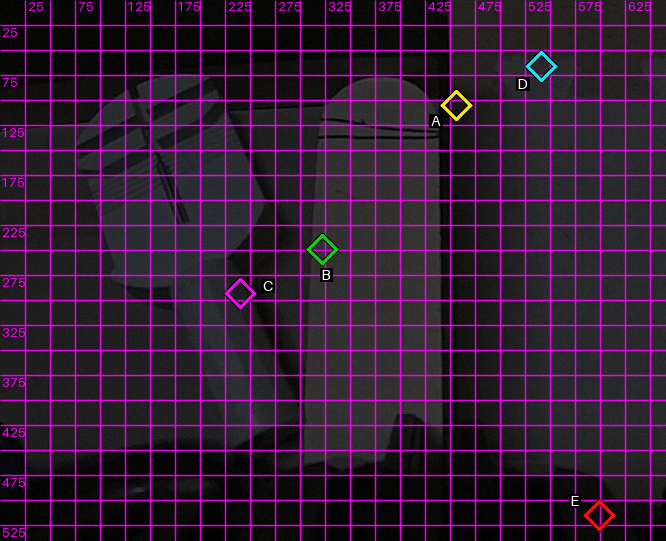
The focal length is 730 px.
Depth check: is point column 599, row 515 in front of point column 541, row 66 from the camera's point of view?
Yes.
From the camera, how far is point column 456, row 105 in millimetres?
219
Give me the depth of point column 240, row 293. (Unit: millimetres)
184
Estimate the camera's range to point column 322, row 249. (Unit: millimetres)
192
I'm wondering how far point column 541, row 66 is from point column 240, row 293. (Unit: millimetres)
119
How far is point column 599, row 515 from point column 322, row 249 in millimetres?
123
